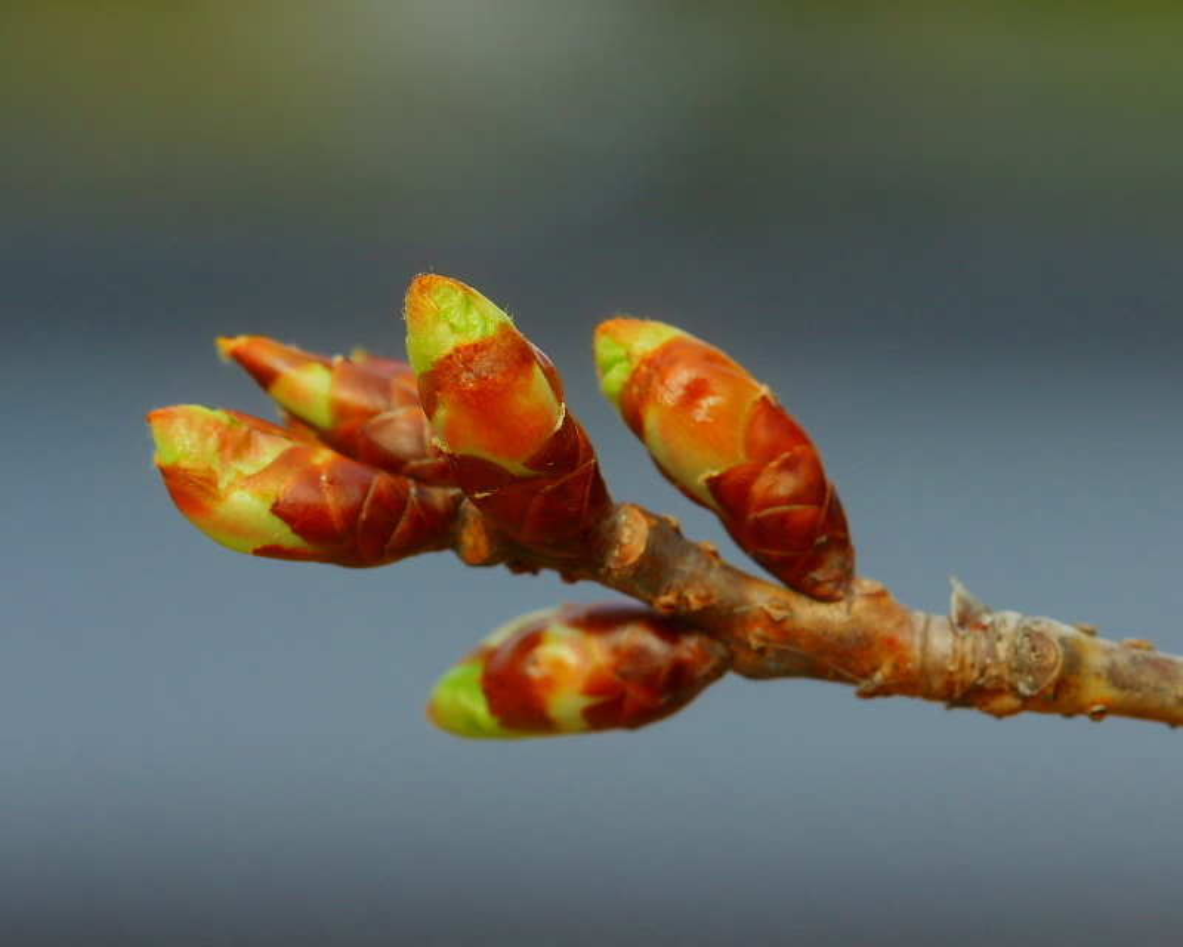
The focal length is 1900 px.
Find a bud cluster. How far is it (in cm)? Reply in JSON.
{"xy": [509, 481], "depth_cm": 5.5}
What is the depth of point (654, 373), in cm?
6.0
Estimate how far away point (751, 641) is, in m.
0.062
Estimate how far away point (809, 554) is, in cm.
6.2
